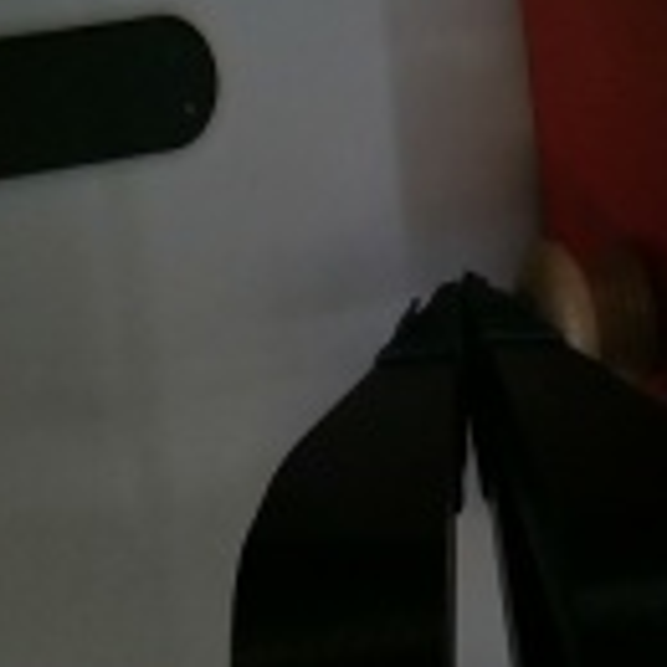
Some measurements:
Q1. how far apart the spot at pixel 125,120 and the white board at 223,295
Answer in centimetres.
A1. 3.6 cm

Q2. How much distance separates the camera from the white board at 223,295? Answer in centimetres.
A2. 18.5 cm

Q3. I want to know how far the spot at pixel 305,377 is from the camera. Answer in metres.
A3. 0.188 m

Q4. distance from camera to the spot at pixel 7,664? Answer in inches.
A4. 7.5 in

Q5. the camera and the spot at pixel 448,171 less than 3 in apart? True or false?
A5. false

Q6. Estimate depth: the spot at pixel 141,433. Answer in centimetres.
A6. 18.8 cm

